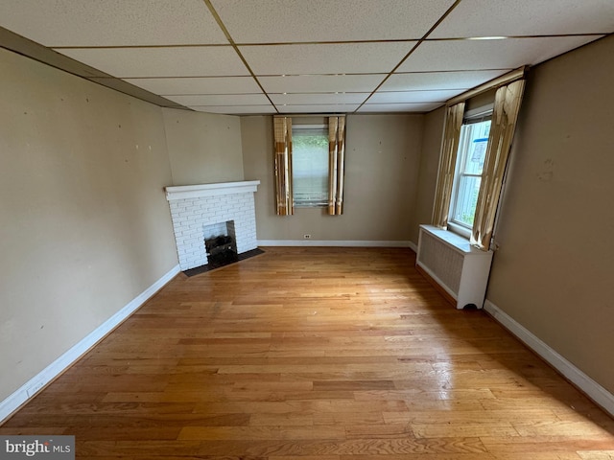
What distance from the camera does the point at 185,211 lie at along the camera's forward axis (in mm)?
3648

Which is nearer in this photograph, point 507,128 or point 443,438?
point 443,438

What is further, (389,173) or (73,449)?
(389,173)

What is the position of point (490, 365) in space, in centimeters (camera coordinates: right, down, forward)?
(146, 108, 194)

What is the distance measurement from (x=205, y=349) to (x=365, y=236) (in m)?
3.36

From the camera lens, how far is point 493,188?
237 centimetres

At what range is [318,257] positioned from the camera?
4.24m

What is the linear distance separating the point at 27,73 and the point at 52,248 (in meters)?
1.26

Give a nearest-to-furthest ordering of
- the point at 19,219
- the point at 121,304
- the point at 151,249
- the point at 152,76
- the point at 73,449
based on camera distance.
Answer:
the point at 73,449, the point at 19,219, the point at 152,76, the point at 121,304, the point at 151,249

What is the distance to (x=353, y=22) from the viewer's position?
130 centimetres

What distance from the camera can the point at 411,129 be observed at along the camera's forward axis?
4168 mm

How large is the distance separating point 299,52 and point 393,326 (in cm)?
248

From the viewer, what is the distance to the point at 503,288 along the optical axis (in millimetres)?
2426

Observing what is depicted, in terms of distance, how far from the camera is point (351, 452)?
137 centimetres

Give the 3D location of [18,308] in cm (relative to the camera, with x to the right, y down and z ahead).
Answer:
(-196, 53, 166)

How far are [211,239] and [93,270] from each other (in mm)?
2188

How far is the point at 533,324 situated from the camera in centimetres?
208

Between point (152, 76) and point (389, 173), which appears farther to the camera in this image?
point (389, 173)

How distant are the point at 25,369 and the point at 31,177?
1.34 meters

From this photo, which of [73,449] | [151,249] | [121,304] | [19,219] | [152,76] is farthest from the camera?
[151,249]

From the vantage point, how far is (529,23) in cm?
134

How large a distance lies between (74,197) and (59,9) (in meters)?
1.44

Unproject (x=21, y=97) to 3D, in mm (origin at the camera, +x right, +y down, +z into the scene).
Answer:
(-1970, -917, 1687)
